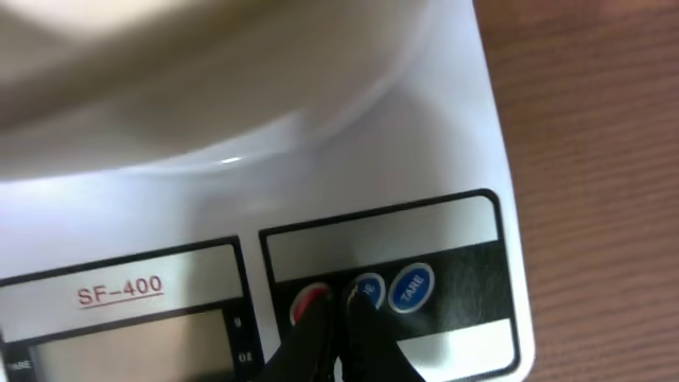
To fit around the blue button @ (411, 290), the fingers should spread 12 millimetres.
